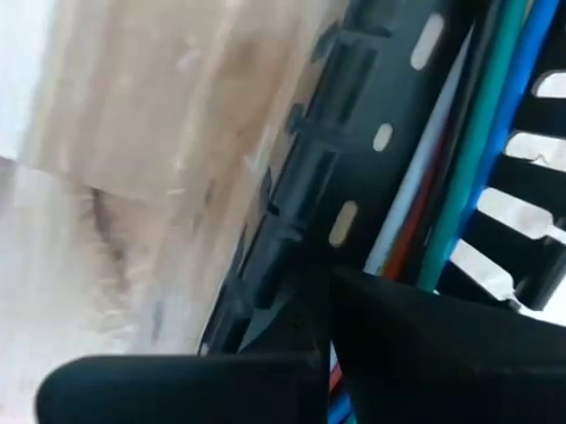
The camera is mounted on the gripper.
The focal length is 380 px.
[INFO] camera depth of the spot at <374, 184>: 10cm.
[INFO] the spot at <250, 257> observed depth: 10cm.
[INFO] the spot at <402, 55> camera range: 9cm.
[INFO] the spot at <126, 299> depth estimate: 11cm.
